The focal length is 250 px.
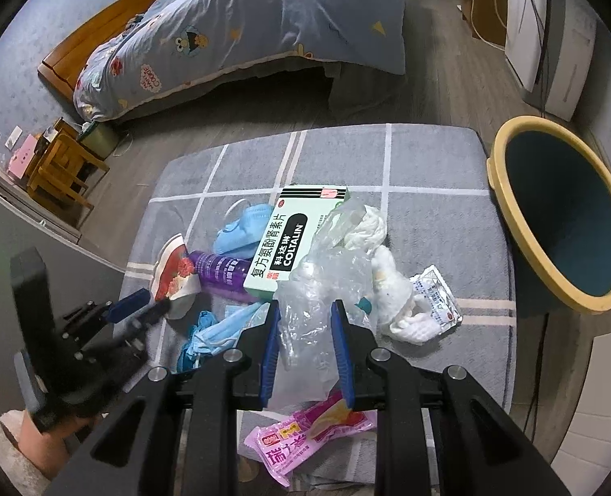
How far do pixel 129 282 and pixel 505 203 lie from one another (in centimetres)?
49.1

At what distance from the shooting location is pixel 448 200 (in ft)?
0.739

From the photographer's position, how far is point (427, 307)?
0.180m

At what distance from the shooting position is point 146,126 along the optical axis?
3.576 ft

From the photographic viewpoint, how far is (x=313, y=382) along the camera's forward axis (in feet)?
0.371

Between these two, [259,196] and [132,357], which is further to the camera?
[259,196]

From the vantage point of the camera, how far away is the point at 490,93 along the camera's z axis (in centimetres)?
54.8

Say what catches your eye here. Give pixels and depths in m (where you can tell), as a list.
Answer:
- plastic bag (322, 292): 0.120 m
- rug (432, 211): 0.228 m
- bin (562, 215)
- bed (237, 36)
- paper cup (174, 273): 0.243 m
- box (294, 247): 0.213 m

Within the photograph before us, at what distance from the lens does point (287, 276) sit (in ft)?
0.646

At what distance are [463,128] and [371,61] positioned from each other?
1.124ft

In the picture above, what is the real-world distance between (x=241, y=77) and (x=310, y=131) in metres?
0.567

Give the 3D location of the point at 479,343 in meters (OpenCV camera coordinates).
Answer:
(0.150, 0.082, 0.165)

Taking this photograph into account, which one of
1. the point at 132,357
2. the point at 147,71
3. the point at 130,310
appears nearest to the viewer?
the point at 132,357

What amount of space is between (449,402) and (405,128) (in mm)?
312

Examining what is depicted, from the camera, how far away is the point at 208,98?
94.8 centimetres

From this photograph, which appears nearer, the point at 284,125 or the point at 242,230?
the point at 242,230

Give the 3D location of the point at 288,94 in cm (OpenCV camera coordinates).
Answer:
(-6.2, -54.7, 76.9)

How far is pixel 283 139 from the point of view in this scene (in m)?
0.331
